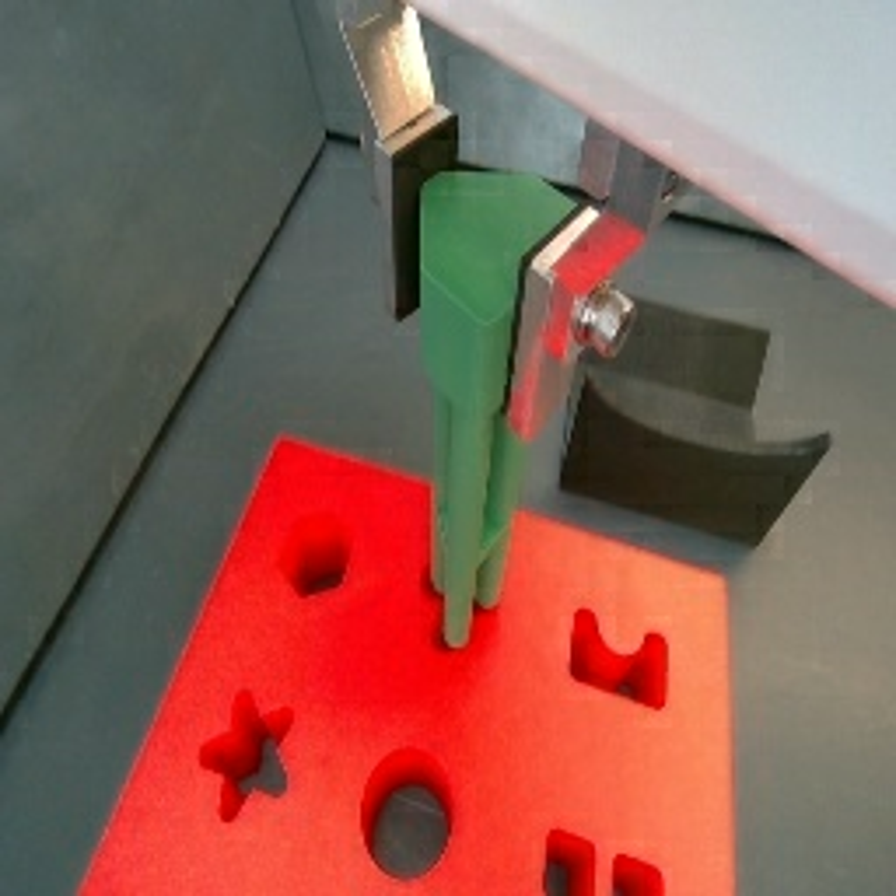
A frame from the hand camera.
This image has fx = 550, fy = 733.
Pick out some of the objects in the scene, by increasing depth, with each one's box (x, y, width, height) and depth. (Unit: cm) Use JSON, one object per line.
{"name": "red shape sorting board", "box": [84, 441, 651, 455], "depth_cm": 22.4}
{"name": "black curved block", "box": [560, 301, 270, 245], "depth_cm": 28.5}

